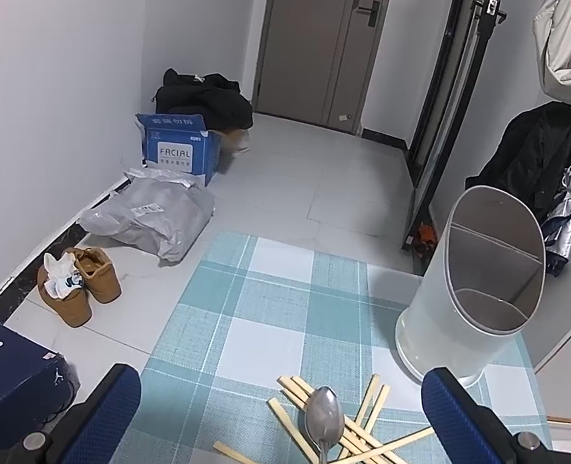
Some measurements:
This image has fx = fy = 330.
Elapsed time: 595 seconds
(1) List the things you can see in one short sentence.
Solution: There is a spoon, some pale sticks, a white divided holder, a checked tablecloth, brown shoes, a grey bag, blue boxes, dark clothes and a door.
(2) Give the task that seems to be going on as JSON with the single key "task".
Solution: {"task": "sorting the spoon and sticks into the white divided holder"}
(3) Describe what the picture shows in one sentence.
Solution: A gripper's two dark fingers reach over a table with a checked cloth, where a metal spoon and scattered pale sticks lie near a white divided holder, with shoes, bags and boxes on the tiled floor beyond.
(4) Which is farther out, the grey parcel bag at column 154, row 216 or the checked tablecloth at column 236, row 341?
Solution: the grey parcel bag
(5) Say which is more distant from the camera: the blue carton at column 179, row 148 or the metal spoon at column 323, row 455.
Solution: the blue carton
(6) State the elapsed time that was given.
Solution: 595 seconds
(7) Along the viewing direction, how far away is the white oval utensil holder at column 469, row 298? Use millimetres.
Solution: 246 mm
